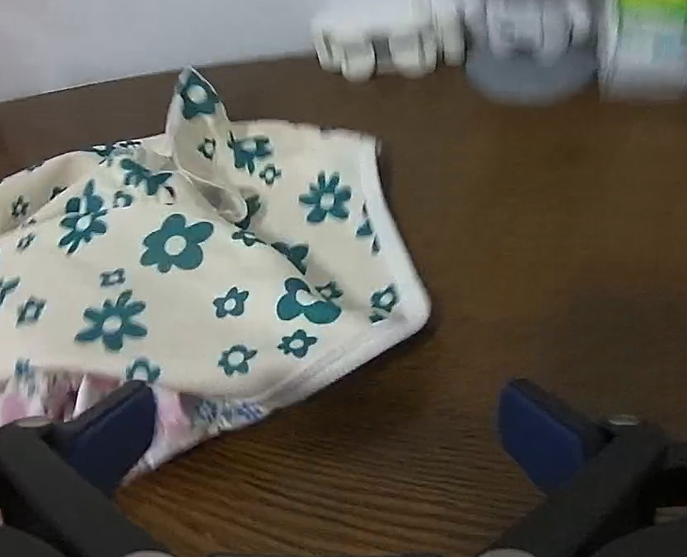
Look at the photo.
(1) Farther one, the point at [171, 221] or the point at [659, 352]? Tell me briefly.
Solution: Looks like the point at [171, 221].
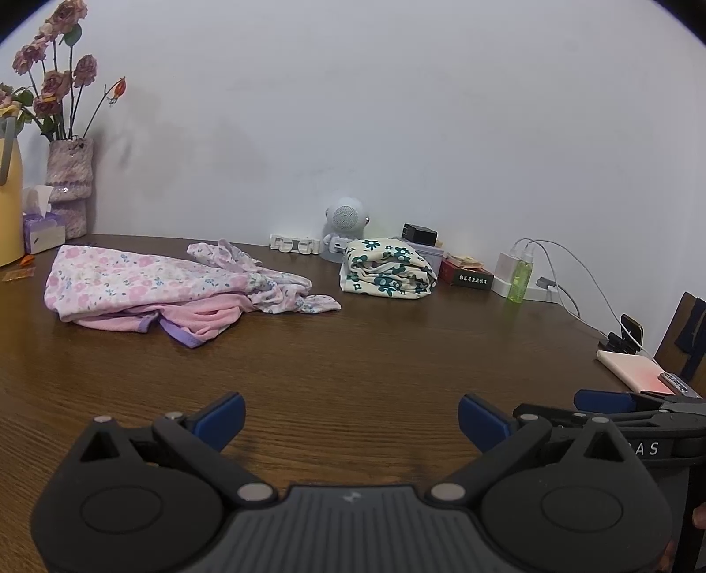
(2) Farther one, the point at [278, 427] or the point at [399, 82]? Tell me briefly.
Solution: Looks like the point at [399, 82].
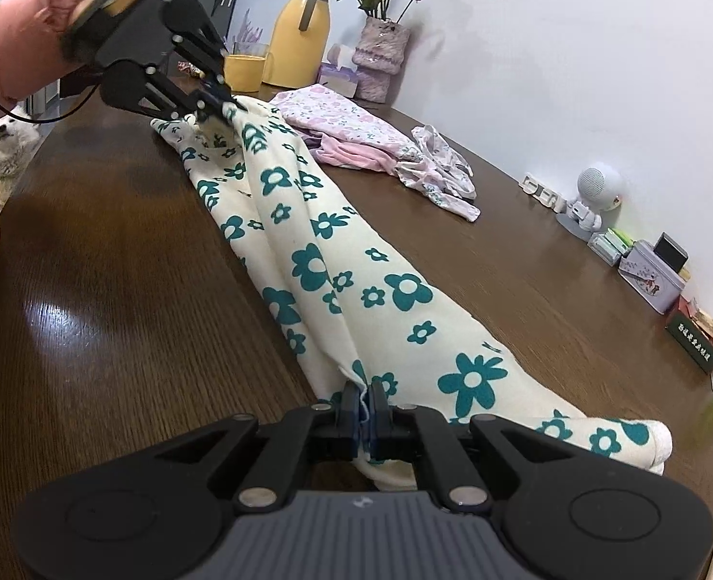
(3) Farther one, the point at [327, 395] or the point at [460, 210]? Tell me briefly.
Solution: Looks like the point at [460, 210].
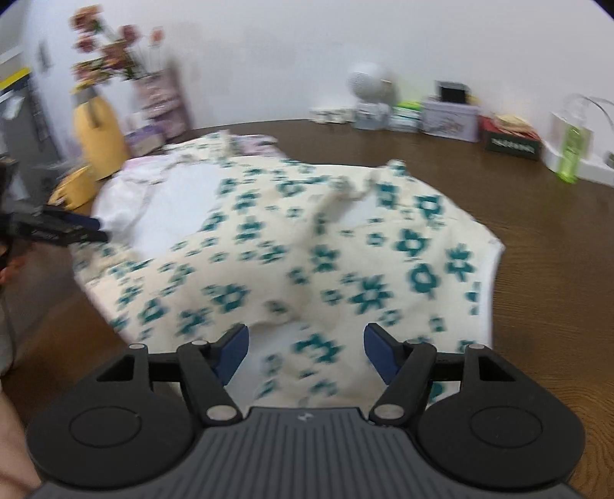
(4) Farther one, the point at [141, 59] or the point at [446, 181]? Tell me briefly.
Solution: Looks like the point at [141, 59].
